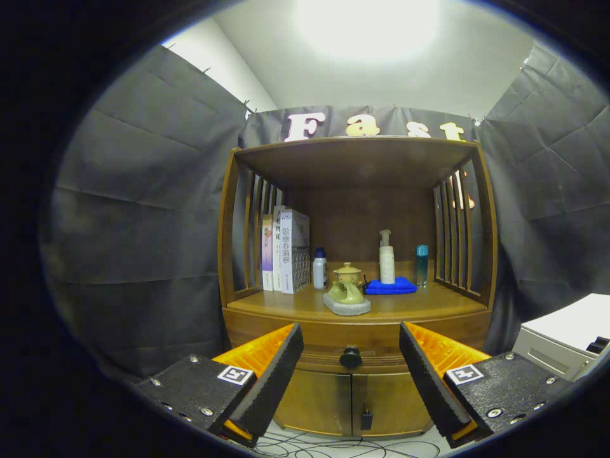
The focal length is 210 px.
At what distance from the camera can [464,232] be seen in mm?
399

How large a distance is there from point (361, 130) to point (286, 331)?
142.2 cm

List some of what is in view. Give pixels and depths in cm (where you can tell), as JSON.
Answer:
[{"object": "teal bottle", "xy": [422, 264], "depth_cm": 52.8}, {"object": "white bottle", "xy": [319, 270], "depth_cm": 56.8}, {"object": "pump bottle", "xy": [387, 257], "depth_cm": 56.2}, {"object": "blue cloth", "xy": [395, 288], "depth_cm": 47.4}, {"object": "small black latch", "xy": [366, 420]}, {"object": "wooden cabinet", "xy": [358, 318], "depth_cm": 32.6}]

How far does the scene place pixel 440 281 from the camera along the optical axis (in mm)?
524

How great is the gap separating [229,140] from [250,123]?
0.790ft

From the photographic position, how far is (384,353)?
28.8cm

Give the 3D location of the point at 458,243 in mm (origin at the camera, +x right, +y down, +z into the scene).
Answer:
(374, 40, 411)

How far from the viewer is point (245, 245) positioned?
51.1 centimetres

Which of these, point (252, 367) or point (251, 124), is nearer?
point (252, 367)

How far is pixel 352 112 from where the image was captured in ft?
4.19

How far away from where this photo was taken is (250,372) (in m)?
0.07

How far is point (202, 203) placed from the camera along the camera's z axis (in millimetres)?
1010

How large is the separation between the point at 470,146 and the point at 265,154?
459mm

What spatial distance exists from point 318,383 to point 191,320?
2.564 feet

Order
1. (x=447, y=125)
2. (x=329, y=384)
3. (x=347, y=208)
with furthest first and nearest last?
(x=447, y=125) → (x=347, y=208) → (x=329, y=384)

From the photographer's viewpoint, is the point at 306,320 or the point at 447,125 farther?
the point at 447,125

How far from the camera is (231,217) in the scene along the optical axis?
438 millimetres

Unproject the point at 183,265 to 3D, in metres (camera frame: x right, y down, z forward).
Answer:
(-0.592, 0.185, 0.860)
